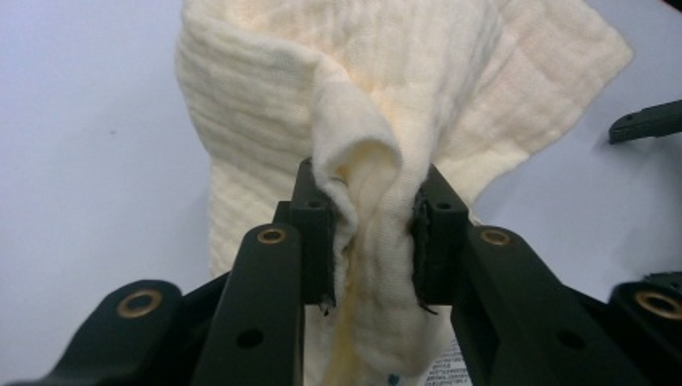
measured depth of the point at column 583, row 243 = 20.2 centimetres.
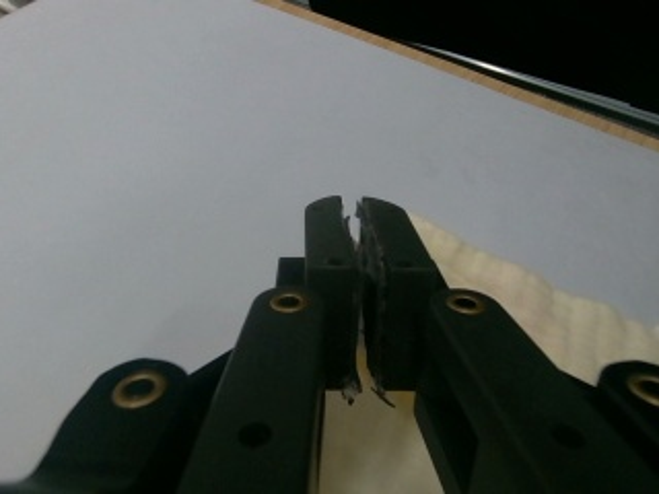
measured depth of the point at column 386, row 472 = 12.6 centimetres.
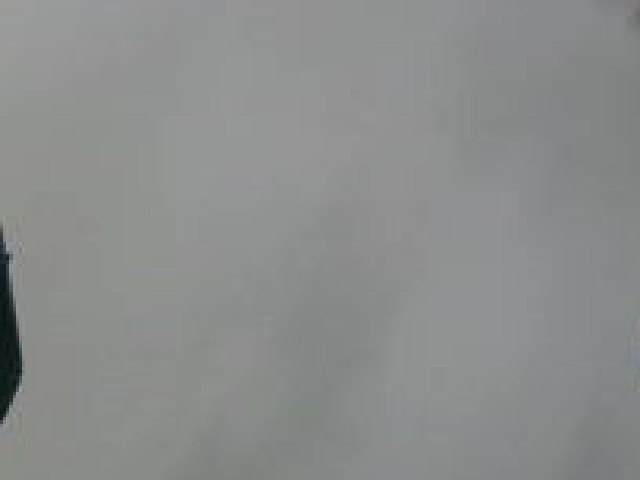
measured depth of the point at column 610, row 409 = 18.7 centimetres.
